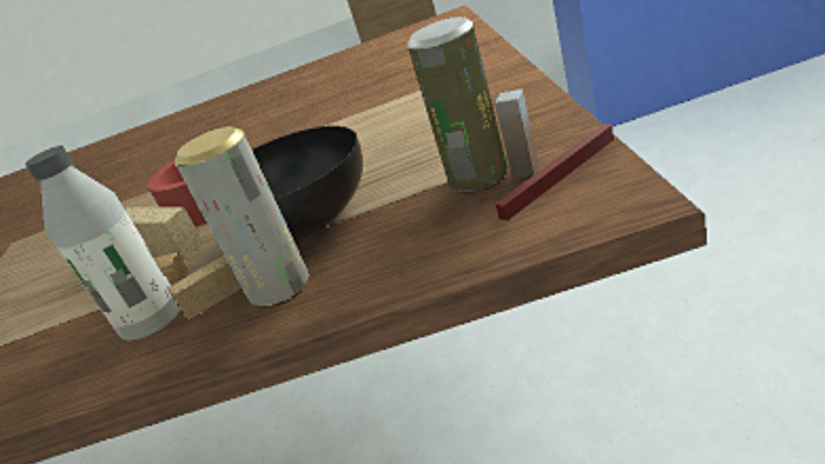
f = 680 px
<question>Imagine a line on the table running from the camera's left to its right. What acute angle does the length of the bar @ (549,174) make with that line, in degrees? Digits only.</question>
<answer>41</answer>
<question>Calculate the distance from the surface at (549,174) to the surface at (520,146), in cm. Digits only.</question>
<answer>3.7</answer>
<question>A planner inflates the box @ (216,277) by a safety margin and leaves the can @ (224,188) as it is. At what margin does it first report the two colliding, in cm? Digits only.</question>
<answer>1.0</answer>
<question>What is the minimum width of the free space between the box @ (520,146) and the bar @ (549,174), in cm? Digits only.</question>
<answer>1.8</answer>
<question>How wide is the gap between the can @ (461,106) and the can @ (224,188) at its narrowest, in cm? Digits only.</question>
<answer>14.6</answer>
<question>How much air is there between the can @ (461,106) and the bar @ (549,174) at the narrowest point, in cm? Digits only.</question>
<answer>3.7</answer>
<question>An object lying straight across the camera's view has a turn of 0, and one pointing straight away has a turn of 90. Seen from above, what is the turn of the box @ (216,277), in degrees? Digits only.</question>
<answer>35</answer>
